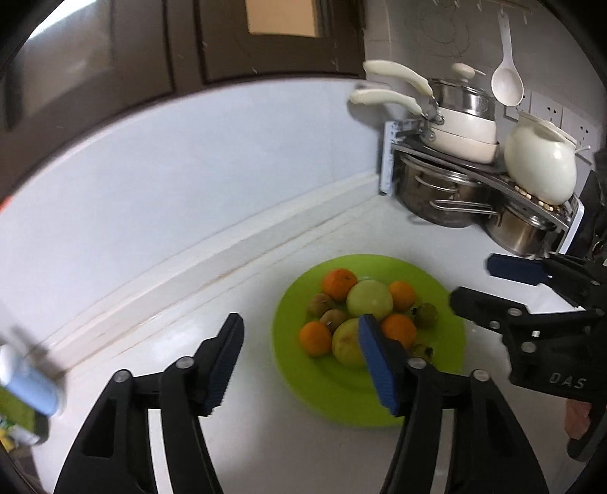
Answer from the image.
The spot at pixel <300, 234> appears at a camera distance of 396 mm.
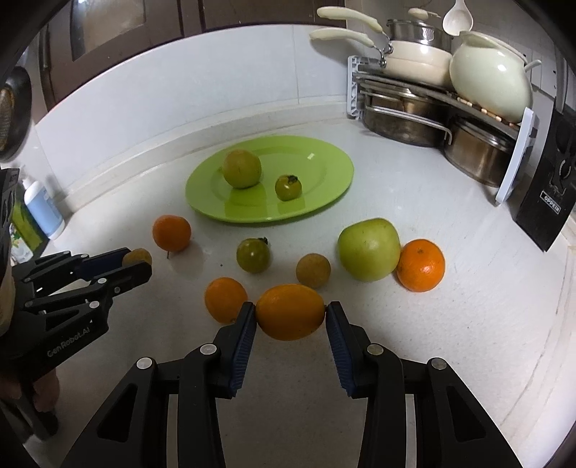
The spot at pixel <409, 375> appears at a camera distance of 63 mm.
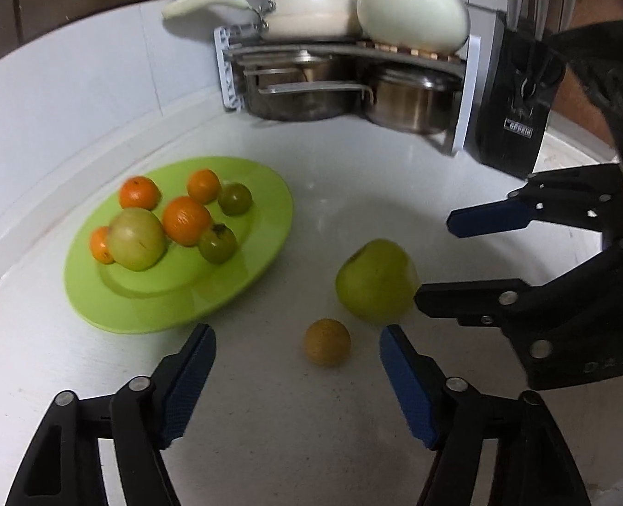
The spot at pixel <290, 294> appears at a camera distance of 193 mm.
